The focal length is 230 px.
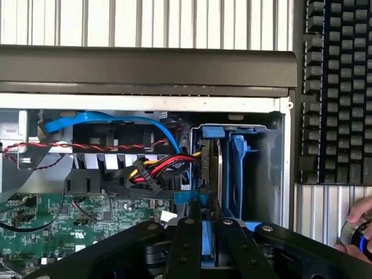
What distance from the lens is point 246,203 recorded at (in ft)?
0.733

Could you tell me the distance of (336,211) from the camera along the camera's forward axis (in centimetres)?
34.2

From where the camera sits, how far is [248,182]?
8.86 inches

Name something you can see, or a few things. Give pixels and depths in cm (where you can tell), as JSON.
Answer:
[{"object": "disk", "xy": [210, 174], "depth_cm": 18.3}, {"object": "flat blue data cable", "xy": [88, 117]}, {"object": "dark keyboard", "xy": [337, 87], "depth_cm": 30.8}, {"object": "blue bay wall", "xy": [238, 174], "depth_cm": 20.5}]

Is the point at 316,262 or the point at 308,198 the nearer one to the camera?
the point at 316,262

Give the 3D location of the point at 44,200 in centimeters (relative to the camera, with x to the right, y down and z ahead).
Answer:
(-19.5, 8.0, 31.2)

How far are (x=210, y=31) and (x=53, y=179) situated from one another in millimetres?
318

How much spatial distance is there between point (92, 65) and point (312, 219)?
358 mm

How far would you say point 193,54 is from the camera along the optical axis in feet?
0.537

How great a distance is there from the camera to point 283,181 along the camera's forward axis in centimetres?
17.2

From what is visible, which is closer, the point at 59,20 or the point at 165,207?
the point at 165,207

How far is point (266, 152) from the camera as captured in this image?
0.674 feet

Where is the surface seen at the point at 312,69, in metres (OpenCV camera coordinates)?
(0.170, -0.098, 0.304)

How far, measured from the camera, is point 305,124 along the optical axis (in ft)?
1.017

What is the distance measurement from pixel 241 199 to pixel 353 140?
0.212 m

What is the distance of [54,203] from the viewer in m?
0.313

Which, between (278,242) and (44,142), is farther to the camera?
(44,142)

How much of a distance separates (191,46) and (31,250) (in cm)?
37.0
